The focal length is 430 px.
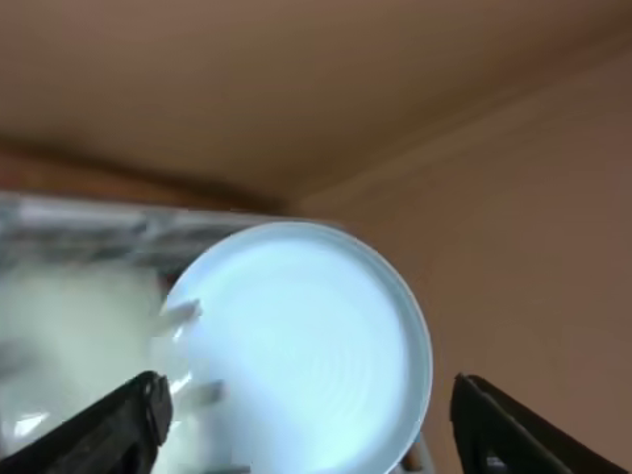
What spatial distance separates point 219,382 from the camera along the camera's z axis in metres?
0.292

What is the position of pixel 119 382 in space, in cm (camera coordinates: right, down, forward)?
(-12.6, 9.3, 27.1)

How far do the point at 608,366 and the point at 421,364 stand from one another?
0.339 meters

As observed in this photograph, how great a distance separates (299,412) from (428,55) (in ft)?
1.041

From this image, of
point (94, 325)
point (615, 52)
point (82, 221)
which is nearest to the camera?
point (82, 221)

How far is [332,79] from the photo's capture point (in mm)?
367

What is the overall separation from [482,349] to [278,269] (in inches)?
13.87

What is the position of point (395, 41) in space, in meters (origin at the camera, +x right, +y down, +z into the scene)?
(0.065, -0.158, 0.345)

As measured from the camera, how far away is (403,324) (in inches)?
11.45

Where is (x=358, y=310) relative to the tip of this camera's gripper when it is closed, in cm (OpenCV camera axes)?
(3.1, 1.6, 20.2)

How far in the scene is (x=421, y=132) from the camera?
0.553m

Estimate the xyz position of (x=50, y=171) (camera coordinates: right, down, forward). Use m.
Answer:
(-0.204, -0.050, 0.324)

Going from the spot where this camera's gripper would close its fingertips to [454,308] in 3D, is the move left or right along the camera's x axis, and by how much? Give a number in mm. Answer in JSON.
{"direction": "right", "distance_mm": 180}

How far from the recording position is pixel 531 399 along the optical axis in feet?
1.677

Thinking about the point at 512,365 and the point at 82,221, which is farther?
the point at 512,365

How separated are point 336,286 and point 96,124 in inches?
8.36

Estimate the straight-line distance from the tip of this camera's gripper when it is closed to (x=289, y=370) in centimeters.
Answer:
21.0

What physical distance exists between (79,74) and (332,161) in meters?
0.341

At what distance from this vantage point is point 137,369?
283 millimetres

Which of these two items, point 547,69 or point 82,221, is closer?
point 82,221

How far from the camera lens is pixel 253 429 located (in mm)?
287

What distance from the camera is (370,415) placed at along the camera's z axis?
286mm

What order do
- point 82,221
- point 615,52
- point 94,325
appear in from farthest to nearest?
point 615,52, point 94,325, point 82,221

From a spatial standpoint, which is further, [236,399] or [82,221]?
[236,399]

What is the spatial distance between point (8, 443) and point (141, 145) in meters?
0.235

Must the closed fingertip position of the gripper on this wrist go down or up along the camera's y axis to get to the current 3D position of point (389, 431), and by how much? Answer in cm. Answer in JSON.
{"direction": "down", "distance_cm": 9.3}

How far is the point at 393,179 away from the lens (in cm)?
59.5
